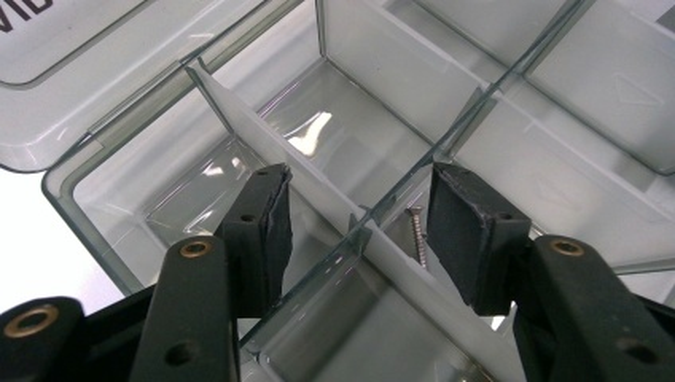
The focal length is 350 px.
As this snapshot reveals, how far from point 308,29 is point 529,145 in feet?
0.323

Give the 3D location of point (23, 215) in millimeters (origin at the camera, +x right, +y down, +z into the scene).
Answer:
(-112, 9, 123)

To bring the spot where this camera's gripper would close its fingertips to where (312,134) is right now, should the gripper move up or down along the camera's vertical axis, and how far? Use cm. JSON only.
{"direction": "up", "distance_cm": 2.9}

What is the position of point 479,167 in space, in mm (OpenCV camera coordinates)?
(49, -8, 118)

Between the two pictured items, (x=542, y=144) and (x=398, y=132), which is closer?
(x=542, y=144)

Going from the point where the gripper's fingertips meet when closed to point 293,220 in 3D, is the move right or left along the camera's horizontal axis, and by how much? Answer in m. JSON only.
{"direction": "left", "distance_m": 0.025}

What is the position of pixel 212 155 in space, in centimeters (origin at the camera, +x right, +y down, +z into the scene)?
(-4.6, -1.3, 12.8)

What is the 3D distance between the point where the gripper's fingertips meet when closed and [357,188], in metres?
0.013

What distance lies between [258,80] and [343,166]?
49mm

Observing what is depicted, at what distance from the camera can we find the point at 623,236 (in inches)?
3.68

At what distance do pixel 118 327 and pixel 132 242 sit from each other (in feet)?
0.217

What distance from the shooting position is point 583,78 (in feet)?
0.394

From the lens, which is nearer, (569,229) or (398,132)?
(569,229)

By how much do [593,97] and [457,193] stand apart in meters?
0.086

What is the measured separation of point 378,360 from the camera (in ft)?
0.346

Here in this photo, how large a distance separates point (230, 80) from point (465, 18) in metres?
0.097

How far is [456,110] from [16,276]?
0.505 feet

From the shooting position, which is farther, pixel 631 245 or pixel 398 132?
pixel 398 132

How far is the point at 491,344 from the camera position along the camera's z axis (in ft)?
0.263

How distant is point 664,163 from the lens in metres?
0.122

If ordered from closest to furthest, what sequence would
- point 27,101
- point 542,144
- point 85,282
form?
point 542,144
point 85,282
point 27,101

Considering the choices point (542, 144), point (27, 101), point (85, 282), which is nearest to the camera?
point (542, 144)

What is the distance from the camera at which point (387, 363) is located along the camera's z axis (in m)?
0.105

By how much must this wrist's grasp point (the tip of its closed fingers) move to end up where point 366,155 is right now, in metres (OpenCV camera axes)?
(0.001, -0.021, 0.014)

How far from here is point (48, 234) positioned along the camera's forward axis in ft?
0.394

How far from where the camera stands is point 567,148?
8.5 centimetres

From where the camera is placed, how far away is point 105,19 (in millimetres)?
149
